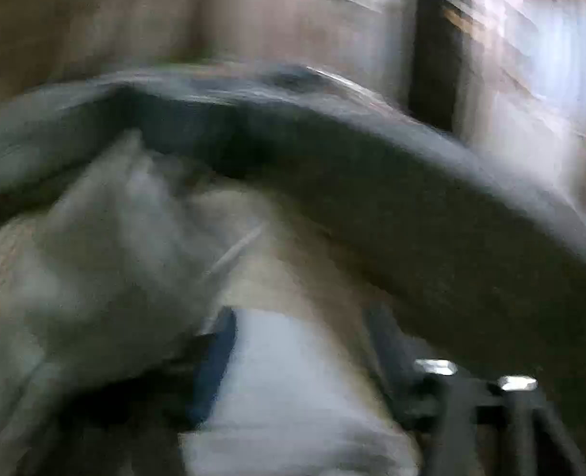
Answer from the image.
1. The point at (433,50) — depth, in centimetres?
Approx. 172.4 centimetres.
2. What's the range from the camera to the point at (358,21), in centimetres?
Approx. 159.1 centimetres.
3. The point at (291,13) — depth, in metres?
Approx. 1.484 metres.
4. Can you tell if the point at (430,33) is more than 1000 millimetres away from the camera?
Yes.
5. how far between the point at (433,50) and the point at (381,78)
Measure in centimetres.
Approx. 93.0 centimetres.
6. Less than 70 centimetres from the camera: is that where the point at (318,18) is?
No.
